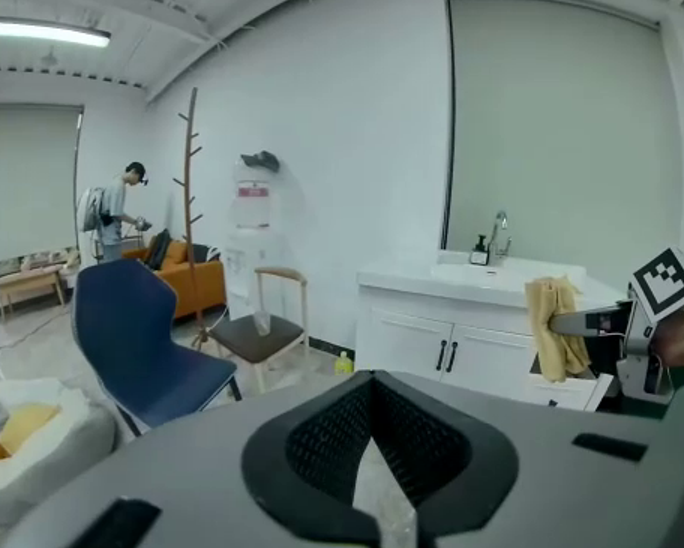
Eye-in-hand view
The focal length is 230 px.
> i need the depth for the point at 194,352
In cm, please. Round it. Answer in JSON.
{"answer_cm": 89}
> At what distance from the camera does the point at 498,328 appear, in cm? Round it. Answer in JSON.
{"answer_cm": 62}
> From the camera, how far is the point at 458,374, in cm? Round it. Answer in JSON.
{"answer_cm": 72}
> Looking at this photo, is the point at 348,117 farther from the camera than the point at 263,245? Answer in JSON.
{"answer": false}
> Looking at this photo, what's the depth of the point at 338,135, in cm? Round it. Answer in JSON.
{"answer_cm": 125}
> Measure how far the point at 498,328 and the point at 194,352 are from each other. In cm, please. Round it. Answer in JSON.
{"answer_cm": 118}
